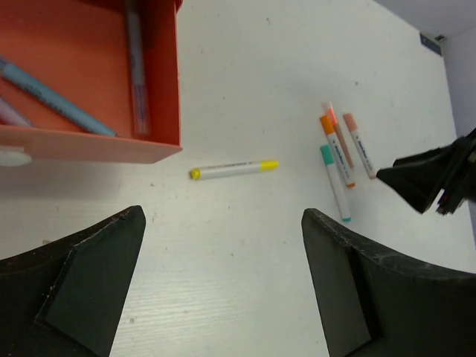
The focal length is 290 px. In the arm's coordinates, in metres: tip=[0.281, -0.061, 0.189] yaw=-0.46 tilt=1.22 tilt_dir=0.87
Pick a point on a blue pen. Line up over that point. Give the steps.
Blue pen: at (15, 74)
Going straight down, the gripper lands at: (136, 235)
Gap right in the picture ≈ -0.107 m
Gap up in the picture ≈ 0.092 m
Picture right, in the arm's axes = (cos(yaw), sin(yaw)) = (cos(-0.46), sin(-0.46)) = (0.896, -0.444)
Picture up, in the arm's axes = (-sin(yaw), cos(yaw)) = (0.444, 0.896)
Move = gap right × picture right + gap up × picture up = -0.107 × (0.896, -0.444) + 0.092 × (0.444, 0.896) = (-0.055, 0.130) m
Target = tip + move = (0.281, -0.061) + (-0.055, 0.130) = (0.226, 0.069) m
Length of the move = √((-0.055)² + 0.130²) = 0.141 m
Lined up before moving (within 0.02 m)? 0.141 ≥ 0.02, so no
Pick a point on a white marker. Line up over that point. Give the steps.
White marker: at (326, 150)
Going straight down, the gripper lands at: (136, 235)
Gap right in the picture ≈ 0.267 m
Gap up in the picture ≈ 0.138 m
Picture right, in the arm's axes = (cos(yaw), sin(yaw)) = (cos(-0.46), sin(-0.46)) = (0.896, -0.444)
Picture up, in the arm's axes = (-sin(yaw), cos(yaw)) = (0.444, 0.896)
Move = gap right × picture right + gap up × picture up = 0.267 × (0.896, -0.444) + 0.138 × (0.444, 0.896) = (0.301, 0.005) m
Target = tip + move = (0.281, -0.061) + (0.301, 0.005) = (0.582, -0.056) m
Length of the move = √(0.301² + 0.005²) = 0.301 m
Lined up before moving (within 0.02 m)? 0.301 ≥ 0.02, so no
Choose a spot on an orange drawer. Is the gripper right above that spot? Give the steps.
Orange drawer: at (68, 42)
Going straight down, the gripper lands at: (136, 235)
Gap right in the picture ≈ -0.082 m
Gap up in the picture ≈ 0.129 m
Picture right, in the arm's axes = (cos(yaw), sin(yaw)) = (cos(-0.46), sin(-0.46)) = (0.896, -0.444)
Picture up, in the arm's axes = (-sin(yaw), cos(yaw)) = (0.444, 0.896)
Move = gap right × picture right + gap up × picture up = -0.082 × (0.896, -0.444) + 0.129 × (0.444, 0.896) = (-0.016, 0.152) m
Target = tip + move = (0.281, -0.061) + (-0.016, 0.152) = (0.265, 0.091) m
Length of the move = √((-0.016)² + 0.152²) = 0.153 m
Lined up (within 0.02 m)? 0.153 ≥ 0.02, so no
